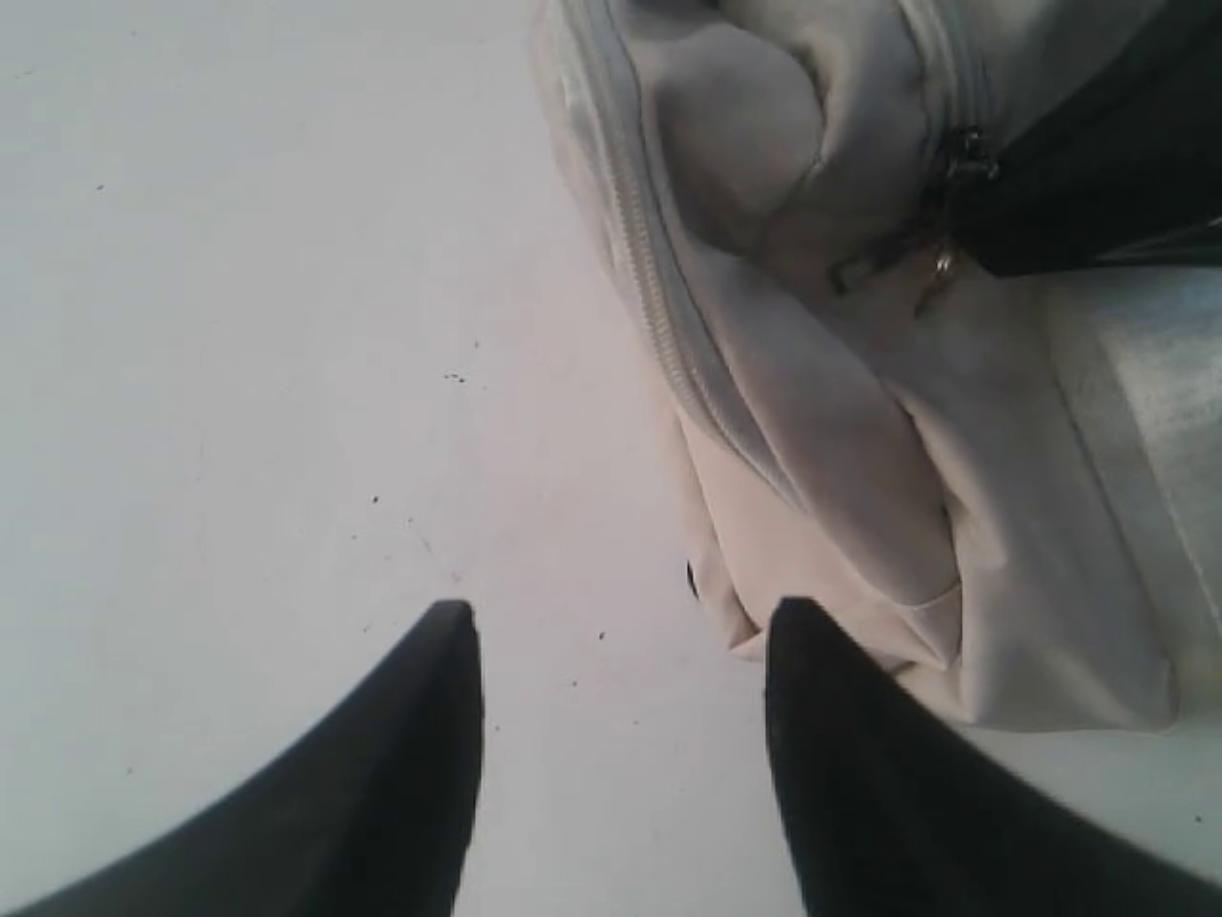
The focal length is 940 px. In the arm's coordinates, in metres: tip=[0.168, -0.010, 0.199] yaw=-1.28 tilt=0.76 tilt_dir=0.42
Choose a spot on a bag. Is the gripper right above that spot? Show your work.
Bag: at (951, 453)
Spot straight below the gripper: (692, 753)
Offset right in the image ≈ 0.066 m
Offset up in the image ≈ 0.056 m
Image right, in the arm's axes = (cos(yaw), sin(yaw)) = (cos(-1.28), sin(-1.28)) = (0.287, -0.958)
Image up, in the arm's axes = (-sin(yaw), cos(yaw)) = (0.958, 0.287)
Move = offset right * image right + offset up * image up = 0.066 * (0.287, -0.958) + 0.056 * (0.958, 0.287) = (0.073, -0.047) m
New position = tip + move = (0.168, -0.010) + (0.073, -0.047) = (0.241, -0.057) m
Length of the move = sqrt(0.073^2 + (-0.047)^2) = 0.087 m
Lined up (within 0.02 m)? 0.087 >= 0.02, so no
